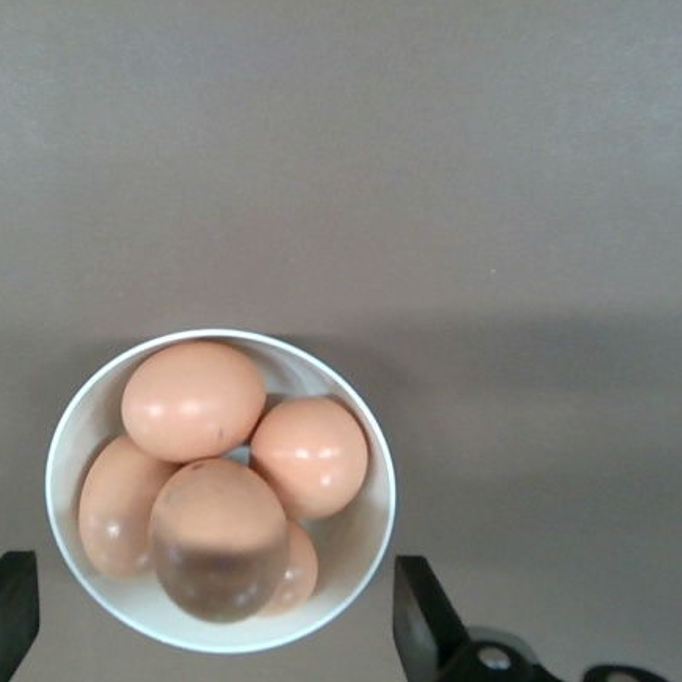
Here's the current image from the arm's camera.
How much further along its pointing direction must the tool tip go to reach the level of the white bowl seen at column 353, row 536 in centimetres? Return JSON.
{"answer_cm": 5.4}
To center the egg seen at column 217, row 524 on the gripper's axis, what sideways and vertical motion is required in centimetres? Return JSON. Count left and up as positive.
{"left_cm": 0.2, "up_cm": 0.6}
Which way should I jog the tool to line it up with the white bowl, left or right? Return JSON.
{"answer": "right"}
After a 3 cm push forward along its pointing axis, is the end effector still shy of the egg seen at column 217, row 524? Return JSON.
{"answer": false}
